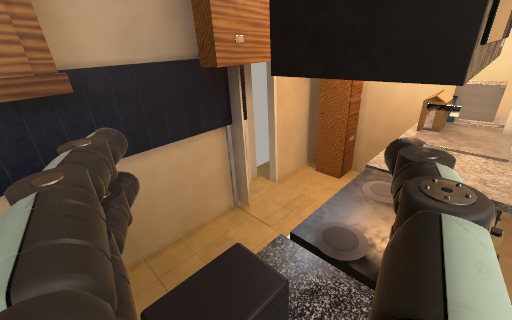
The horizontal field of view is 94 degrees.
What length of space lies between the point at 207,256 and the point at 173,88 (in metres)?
1.363

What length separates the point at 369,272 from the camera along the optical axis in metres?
0.729

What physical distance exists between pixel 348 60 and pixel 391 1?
0.119 m

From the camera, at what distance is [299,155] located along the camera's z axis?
3.270m

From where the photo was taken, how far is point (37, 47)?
96.4cm

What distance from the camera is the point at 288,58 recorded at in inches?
24.42

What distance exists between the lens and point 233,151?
2.374 meters

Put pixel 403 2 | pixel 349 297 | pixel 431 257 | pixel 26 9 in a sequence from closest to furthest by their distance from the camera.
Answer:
pixel 431 257 → pixel 403 2 → pixel 349 297 → pixel 26 9

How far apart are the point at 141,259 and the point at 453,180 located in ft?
7.559

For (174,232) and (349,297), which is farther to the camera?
(174,232)

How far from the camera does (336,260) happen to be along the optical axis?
2.568 feet

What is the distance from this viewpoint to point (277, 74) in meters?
0.663

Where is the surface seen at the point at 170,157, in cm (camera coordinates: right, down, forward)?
(-68.5, -2.0, 192.3)

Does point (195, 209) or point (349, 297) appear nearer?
point (349, 297)

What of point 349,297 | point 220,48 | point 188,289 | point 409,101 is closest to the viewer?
point 188,289

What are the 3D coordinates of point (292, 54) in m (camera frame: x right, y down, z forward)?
(0.092, -0.267, 0.608)

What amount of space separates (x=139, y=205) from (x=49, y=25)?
1.222 m

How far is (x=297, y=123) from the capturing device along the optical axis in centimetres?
303.3

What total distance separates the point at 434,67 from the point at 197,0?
1.487 m

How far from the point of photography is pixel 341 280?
27.93 inches

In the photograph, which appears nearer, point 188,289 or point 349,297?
point 188,289

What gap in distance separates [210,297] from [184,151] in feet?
5.312

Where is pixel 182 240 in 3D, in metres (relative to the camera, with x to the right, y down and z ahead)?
(-0.669, 0.733, 2.185)
